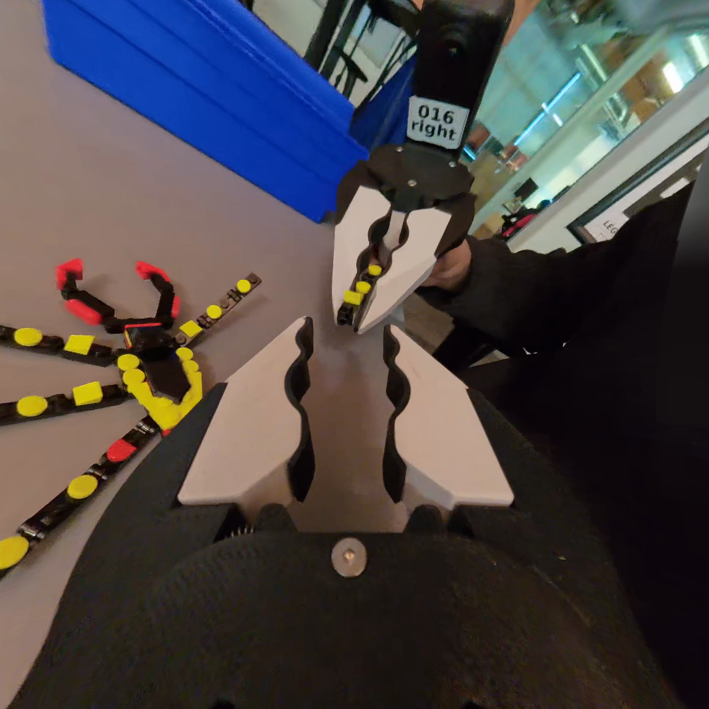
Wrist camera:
Going by depth from the camera, is the point at (580, 46) the nearer one relative to the point at (519, 357)? Yes or no?
=> No
Which is closer to the camera if you compare the point at (508, 454) and the point at (503, 17)? Tell me briefly.
=> The point at (508, 454), it seems.
How far from the camera would you say the point at (45, 406) is in cm? Tell me briefly.
=> Around 12 centimetres.
How far does the camera sit from the point at (205, 704) in cm? Tell me briefly.
=> Close to 4 centimetres.
